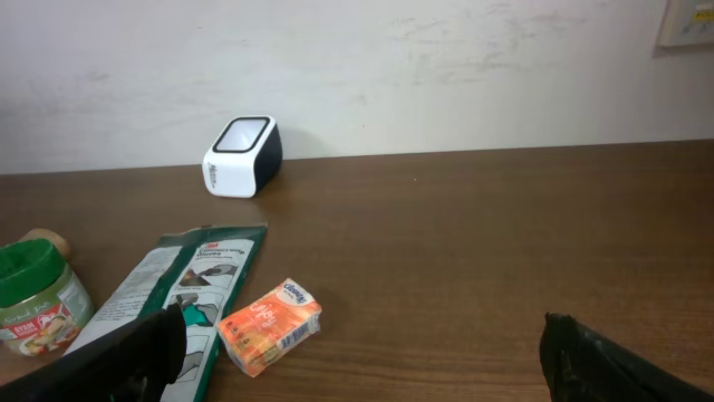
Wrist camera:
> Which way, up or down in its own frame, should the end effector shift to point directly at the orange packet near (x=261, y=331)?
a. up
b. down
b.
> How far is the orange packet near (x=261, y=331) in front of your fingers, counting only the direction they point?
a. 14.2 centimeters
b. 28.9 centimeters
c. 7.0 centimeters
a.
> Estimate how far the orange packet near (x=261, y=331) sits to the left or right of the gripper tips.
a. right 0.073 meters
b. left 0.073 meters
b.
